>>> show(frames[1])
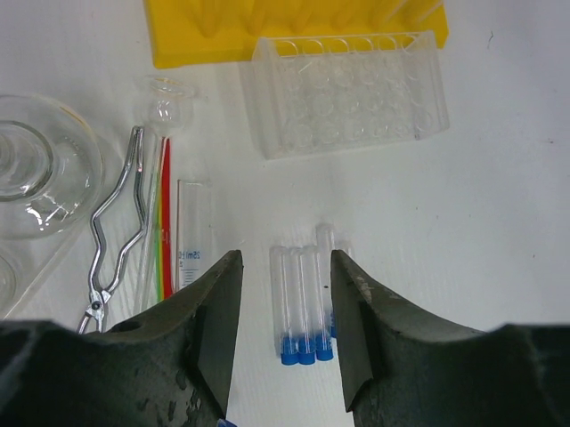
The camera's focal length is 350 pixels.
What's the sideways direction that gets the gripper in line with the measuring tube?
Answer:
left
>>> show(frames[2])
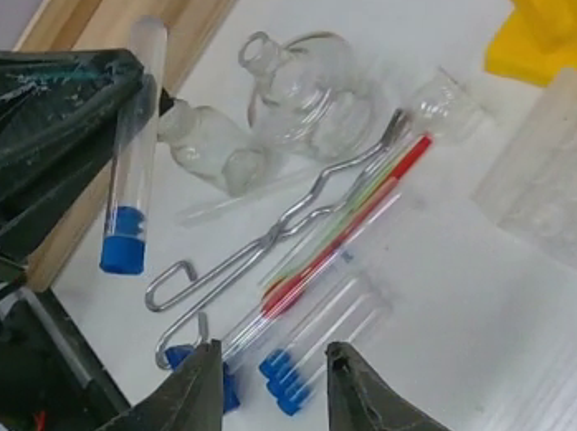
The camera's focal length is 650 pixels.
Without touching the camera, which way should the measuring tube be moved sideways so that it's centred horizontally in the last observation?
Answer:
right
